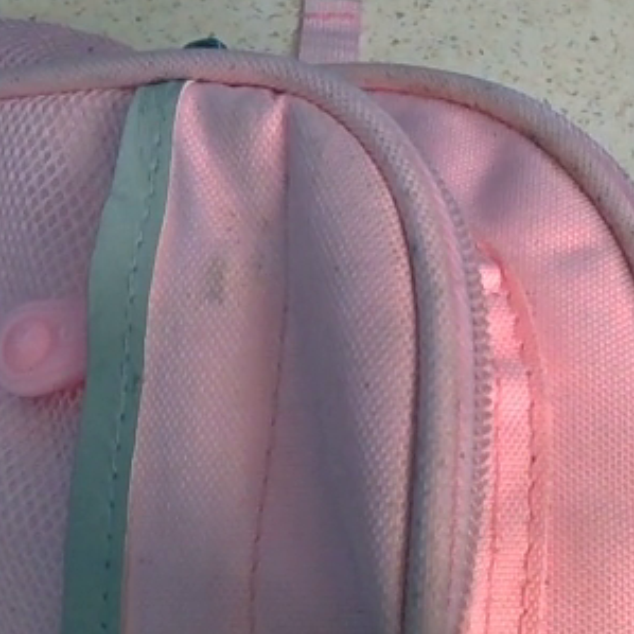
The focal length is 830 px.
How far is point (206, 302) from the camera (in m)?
0.122
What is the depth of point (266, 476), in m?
0.118
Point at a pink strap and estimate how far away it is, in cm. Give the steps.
Position in the image: (331, 18)
Edge pixels: (300, 29), (361, 29)
Apparent span = 361 - 300 = 61 px
Physical span ≈ 2.7 cm
Distance from the camera = focal length · physical span / apparent span = 830 · 2.7 / 61 = 36.7 cm
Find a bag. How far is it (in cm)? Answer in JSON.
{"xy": [185, 382], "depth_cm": 12.1}
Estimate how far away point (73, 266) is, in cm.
13.1
